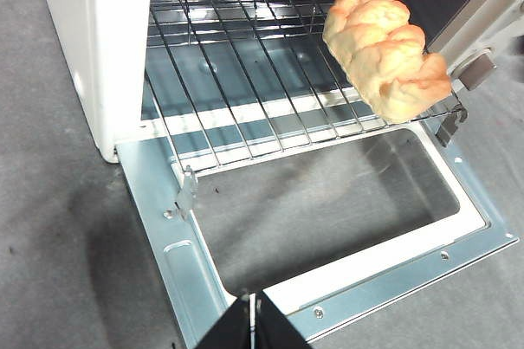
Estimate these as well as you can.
Find the left/right offset of the bread at pixel (371, 38) relative to the tips of the gripper. (Unit: inches) Round it. Digits only. Count right as positive.
+3

Self-check: in my camera frame, up or down to aim at the bread at pixel (371, 38)?
up

Operator check: the oven at pixel (270, 184) left or right of TCP?
right

How far should the end effector advance along its axis to be level with the bread at pixel (371, 38), in inches? Round it. Digits only.
8

I'd like the distance from the camera to the oven at pixel (270, 184). (Unit: inches) Round it. Digits only.
13

